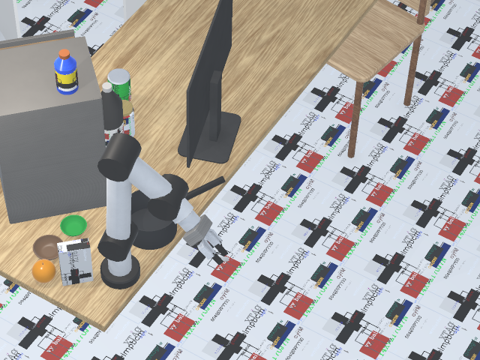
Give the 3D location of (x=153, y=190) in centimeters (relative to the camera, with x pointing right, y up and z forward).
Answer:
(-24.0, -2.8, 396.7)

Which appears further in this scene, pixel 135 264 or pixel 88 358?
pixel 88 358

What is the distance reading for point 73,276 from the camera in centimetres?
425.9

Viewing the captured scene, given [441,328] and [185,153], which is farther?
[441,328]

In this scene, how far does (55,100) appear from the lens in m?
4.106

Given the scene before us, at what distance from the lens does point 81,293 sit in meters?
4.268

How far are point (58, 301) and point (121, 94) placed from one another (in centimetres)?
80.9

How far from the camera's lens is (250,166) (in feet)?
18.620

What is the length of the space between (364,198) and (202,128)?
125.9 cm

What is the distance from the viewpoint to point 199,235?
4026 millimetres

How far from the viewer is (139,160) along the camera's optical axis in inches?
154.03

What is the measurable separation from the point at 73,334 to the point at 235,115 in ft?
3.442

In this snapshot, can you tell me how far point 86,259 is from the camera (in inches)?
165.89

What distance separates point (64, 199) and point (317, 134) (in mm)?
1643

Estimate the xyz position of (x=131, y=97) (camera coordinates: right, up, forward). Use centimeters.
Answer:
(-36.2, 27.4, 479.0)

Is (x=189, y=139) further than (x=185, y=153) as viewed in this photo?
No

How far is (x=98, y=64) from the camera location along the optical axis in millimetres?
4886
